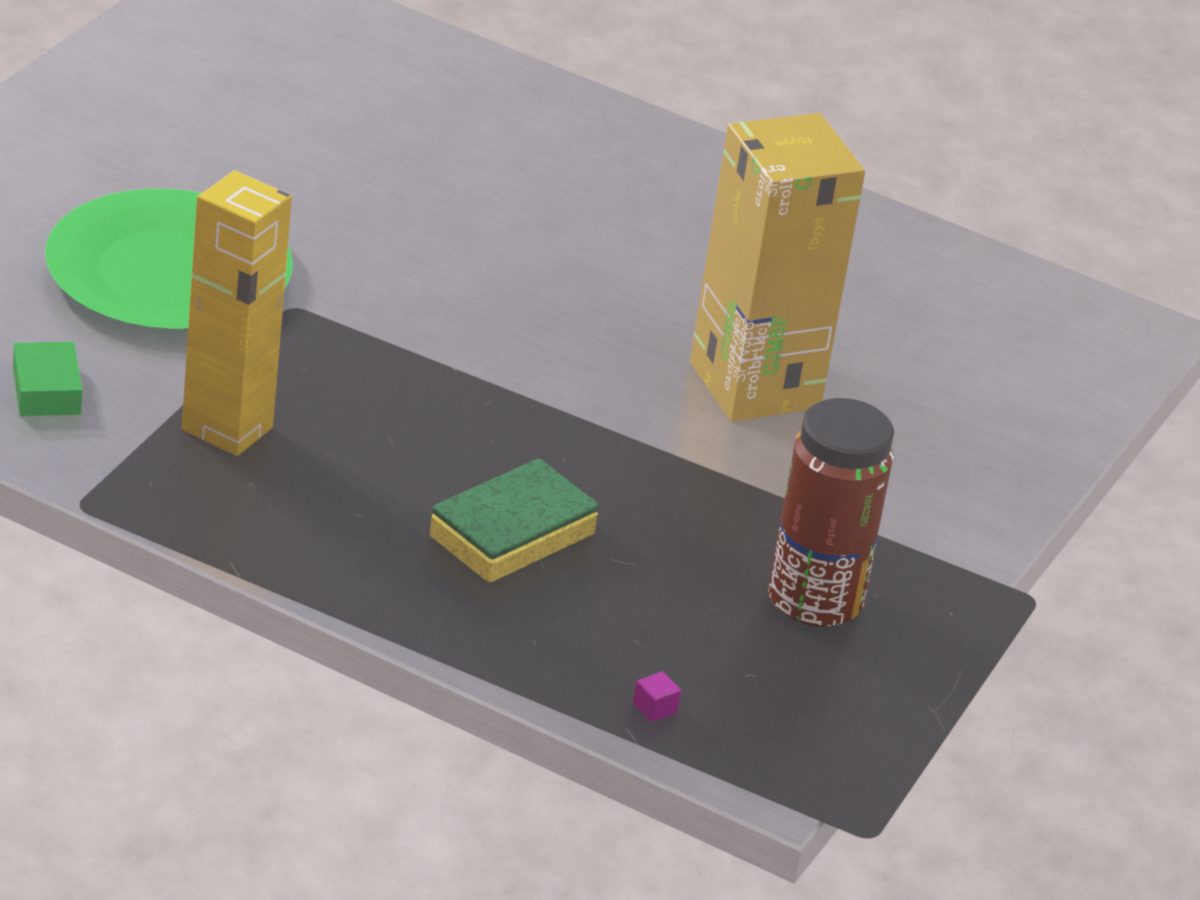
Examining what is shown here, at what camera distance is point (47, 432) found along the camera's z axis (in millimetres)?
2504

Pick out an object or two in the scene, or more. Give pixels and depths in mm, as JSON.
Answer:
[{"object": "sponge", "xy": [513, 520], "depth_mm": 2446}, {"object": "jar", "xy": [832, 512], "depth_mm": 2376}]

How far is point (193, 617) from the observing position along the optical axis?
3695 millimetres

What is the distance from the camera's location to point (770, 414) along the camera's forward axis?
8.556ft

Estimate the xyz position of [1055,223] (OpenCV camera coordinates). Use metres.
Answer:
(0.513, -0.255, 4.421)

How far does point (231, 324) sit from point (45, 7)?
2171 mm

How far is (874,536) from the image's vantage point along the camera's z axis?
2.406 m

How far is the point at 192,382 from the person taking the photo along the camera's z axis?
8.182 feet

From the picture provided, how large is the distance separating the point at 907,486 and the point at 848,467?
0.214m

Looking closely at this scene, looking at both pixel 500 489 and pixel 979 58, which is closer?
pixel 500 489

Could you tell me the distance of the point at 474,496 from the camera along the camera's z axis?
246.1 cm

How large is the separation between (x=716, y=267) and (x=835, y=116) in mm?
1993

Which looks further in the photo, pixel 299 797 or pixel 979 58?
pixel 979 58

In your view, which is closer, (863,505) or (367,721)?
(863,505)

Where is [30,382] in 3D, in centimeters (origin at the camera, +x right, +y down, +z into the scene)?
(-36.5, -4.3, 251.1)

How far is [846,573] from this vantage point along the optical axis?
7.896 ft

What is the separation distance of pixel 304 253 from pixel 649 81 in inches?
75.04

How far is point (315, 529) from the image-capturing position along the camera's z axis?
245.5cm
